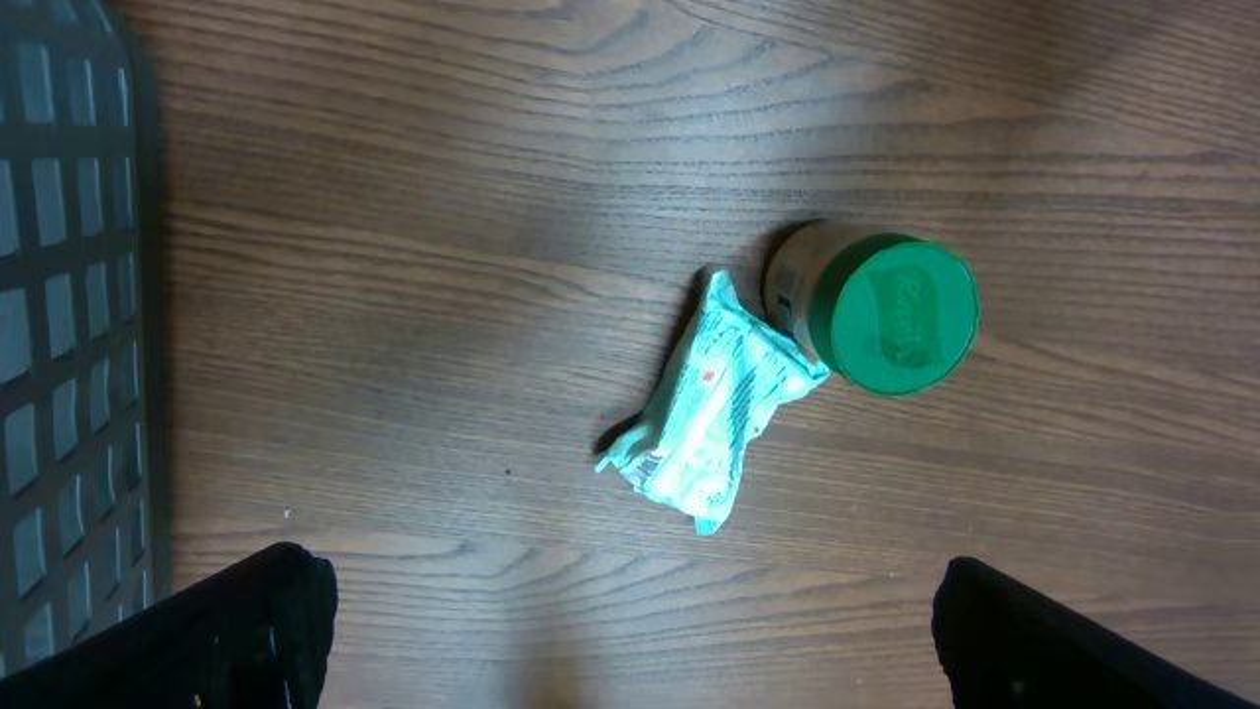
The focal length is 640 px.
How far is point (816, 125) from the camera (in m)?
0.31
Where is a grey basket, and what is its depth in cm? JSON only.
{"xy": [85, 570], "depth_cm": 23.4}
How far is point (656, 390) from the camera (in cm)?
33.0
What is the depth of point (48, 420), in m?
0.20
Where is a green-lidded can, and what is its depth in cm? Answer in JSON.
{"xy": [873, 296], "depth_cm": 25.4}
